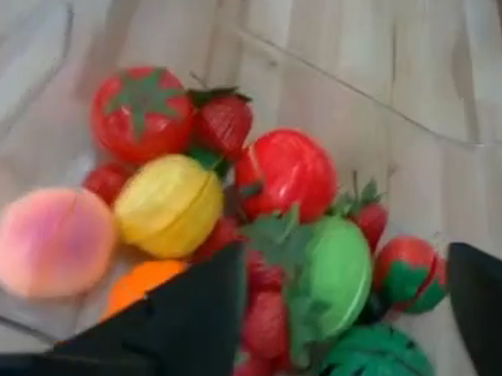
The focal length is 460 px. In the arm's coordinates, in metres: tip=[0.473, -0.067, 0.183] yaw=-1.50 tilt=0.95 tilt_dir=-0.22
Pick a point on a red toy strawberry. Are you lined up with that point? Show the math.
Red toy strawberry: pixel (222, 129)
Where the gripper would land if lowered straight down: (209, 368)
Error right in the image ≈ -0.016 m, ignoring height (the point only appears right of the landing spot because of the viewpoint)
Error up in the image ≈ 0.118 m
Image right, in the arm's axes = (cos(yaw), sin(yaw)) = (cos(-1.50), sin(-1.50)) = (0.071, -0.997)
Image up, in the arm's axes = (-sin(yaw), cos(yaw)) = (0.997, 0.071)
Move = error right × image right + error up × image up = -0.016 × (0.071, -0.997) + 0.118 × (0.997, 0.071) = (0.117, 0.024) m
Target = tip + move = (0.473, -0.067) + (0.117, 0.024) = (0.590, -0.043) m
Length of the move = √(0.117² + 0.024²) = 0.119 m
Lined up (within 0.02 m)? 0.119 ≥ 0.02, so no
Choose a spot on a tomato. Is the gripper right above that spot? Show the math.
Tomato: pixel (140, 113)
Where the gripper would land if lowered straight down: (209, 368)
Error right in the image ≈ -0.059 m
Error up in the image ≈ 0.110 m
Image right, in the arm's axes = (cos(yaw), sin(yaw)) = (cos(-1.50), sin(-1.50)) = (0.071, -0.997)
Image up, in the arm's axes = (-sin(yaw), cos(yaw)) = (0.997, 0.071)
Move = error right × image right + error up × image up = -0.059 × (0.071, -0.997) + 0.110 × (0.997, 0.071) = (0.105, 0.067) m
Target = tip + move = (0.473, -0.067) + (0.105, 0.067) = (0.578, 0.000) m
Length of the move = √(0.105² + 0.067²) = 0.125 m
Lined up (within 0.02 m)? 0.125 ≥ 0.02, so no
